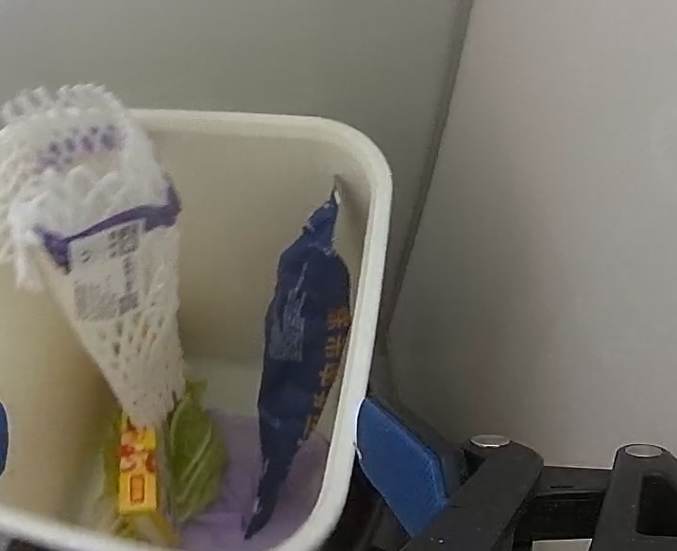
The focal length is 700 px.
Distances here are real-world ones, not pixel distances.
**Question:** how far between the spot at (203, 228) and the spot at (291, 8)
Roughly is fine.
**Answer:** approx. 6 in

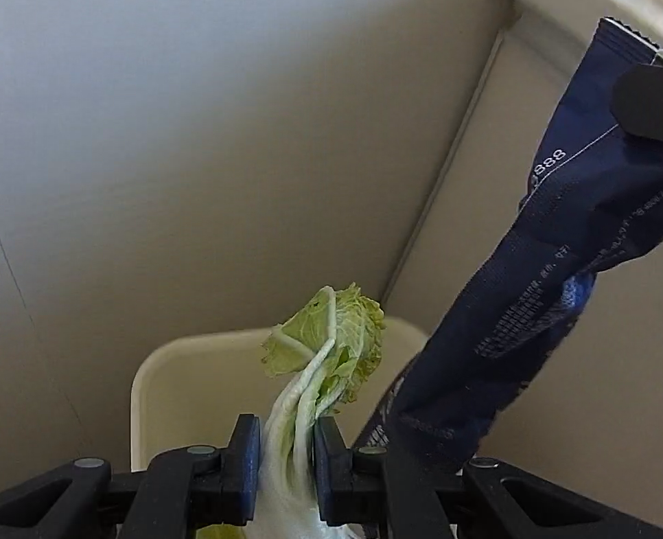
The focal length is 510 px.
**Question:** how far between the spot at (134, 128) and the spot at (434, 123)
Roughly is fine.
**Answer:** approx. 9 in

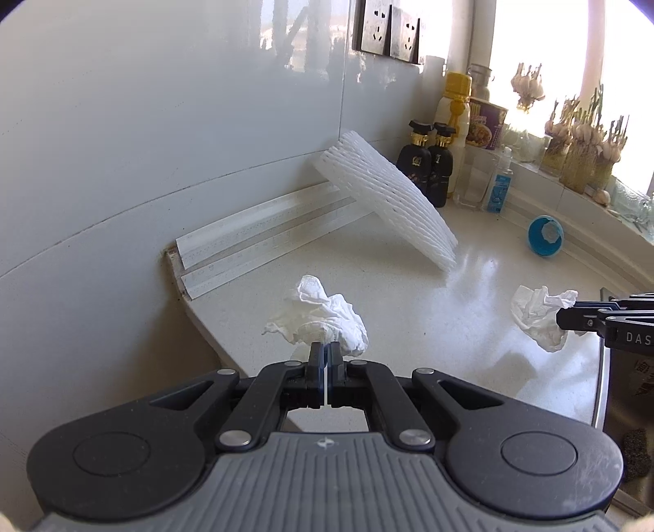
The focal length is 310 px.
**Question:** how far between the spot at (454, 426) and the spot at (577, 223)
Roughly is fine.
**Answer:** approx. 23 in

